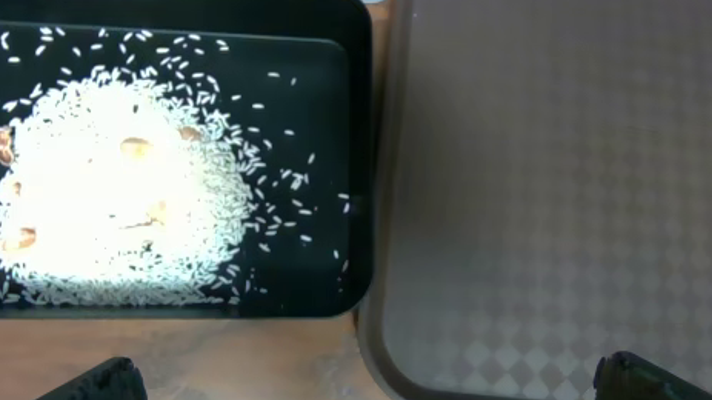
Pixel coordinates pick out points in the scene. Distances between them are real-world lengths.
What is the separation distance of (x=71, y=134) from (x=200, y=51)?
90 millimetres

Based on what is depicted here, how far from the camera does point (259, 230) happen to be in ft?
0.94

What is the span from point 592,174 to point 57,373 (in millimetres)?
331

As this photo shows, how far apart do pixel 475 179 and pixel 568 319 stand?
99mm

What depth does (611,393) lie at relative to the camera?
91mm

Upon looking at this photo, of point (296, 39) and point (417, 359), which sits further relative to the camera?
point (296, 39)

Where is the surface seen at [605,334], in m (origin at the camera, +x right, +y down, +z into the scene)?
(0.148, 0.080, 0.290)

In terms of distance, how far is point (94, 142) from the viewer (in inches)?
11.42

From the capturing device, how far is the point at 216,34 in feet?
1.04

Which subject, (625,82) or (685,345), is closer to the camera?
(685,345)

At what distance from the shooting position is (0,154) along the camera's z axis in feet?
0.93

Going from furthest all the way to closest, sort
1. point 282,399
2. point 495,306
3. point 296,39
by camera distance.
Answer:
point 296,39, point 495,306, point 282,399

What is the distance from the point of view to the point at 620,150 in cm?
32.3

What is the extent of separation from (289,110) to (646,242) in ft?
0.78

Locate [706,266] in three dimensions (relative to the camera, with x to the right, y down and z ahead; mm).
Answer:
(221, 42, 307)

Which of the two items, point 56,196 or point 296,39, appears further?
point 296,39

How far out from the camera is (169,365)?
26.8cm

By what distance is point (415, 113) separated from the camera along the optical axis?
1.039 ft

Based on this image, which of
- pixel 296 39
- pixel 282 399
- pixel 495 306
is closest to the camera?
pixel 282 399

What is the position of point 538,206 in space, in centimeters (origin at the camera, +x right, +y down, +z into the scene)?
(11.4, 0.4, 30.8)

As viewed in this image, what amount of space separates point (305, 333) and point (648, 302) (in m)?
0.21

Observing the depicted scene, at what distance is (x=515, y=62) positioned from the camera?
1.094 ft

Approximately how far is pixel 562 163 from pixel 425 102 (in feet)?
0.32
